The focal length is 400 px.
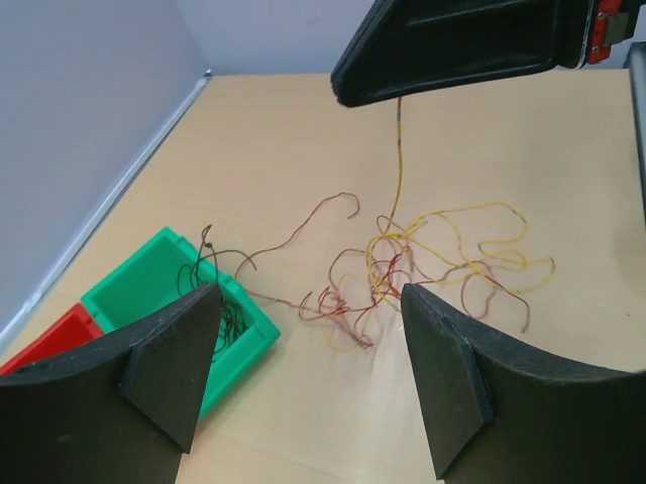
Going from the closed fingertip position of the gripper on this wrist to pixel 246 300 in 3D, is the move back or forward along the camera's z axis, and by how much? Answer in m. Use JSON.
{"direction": "forward", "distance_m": 0.240}

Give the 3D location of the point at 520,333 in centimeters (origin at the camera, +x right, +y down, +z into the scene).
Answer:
(18.6, 8.2, 37.6)

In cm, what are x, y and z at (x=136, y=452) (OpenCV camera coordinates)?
(-4.1, 4.5, 8.6)

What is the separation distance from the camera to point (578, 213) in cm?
43.5

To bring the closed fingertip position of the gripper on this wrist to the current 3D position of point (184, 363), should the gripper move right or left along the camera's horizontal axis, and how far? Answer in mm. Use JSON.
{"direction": "left", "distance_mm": 35}

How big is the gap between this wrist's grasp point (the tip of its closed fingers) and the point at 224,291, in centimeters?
27.3

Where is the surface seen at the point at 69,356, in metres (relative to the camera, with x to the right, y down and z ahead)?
(-0.054, 0.023, 0.082)

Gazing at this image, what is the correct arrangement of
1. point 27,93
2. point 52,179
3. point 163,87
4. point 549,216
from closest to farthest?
point 549,216 < point 27,93 < point 52,179 < point 163,87

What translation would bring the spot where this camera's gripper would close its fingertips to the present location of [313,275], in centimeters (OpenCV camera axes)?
(-0.9, 1.7, 31.7)

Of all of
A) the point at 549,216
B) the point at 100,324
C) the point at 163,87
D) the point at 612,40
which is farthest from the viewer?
the point at 163,87

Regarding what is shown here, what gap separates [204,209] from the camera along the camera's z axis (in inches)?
22.63

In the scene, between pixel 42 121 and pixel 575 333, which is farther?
pixel 42 121

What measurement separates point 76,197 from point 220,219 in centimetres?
24.3

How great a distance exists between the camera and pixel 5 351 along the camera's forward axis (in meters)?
0.51

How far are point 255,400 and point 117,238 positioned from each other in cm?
34.5

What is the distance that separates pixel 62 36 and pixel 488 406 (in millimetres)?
699

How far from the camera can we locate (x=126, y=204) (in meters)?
0.62

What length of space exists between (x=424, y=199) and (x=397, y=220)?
46 mm

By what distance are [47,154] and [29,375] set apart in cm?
61.5

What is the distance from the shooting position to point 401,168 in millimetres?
534

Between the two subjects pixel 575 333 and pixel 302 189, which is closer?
pixel 575 333

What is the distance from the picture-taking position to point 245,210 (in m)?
0.56

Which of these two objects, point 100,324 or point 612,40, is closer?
point 612,40

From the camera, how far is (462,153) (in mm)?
525

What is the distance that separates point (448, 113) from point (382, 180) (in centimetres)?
15.8

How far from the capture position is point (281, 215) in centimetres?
53.4

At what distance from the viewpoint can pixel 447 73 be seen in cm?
14.7
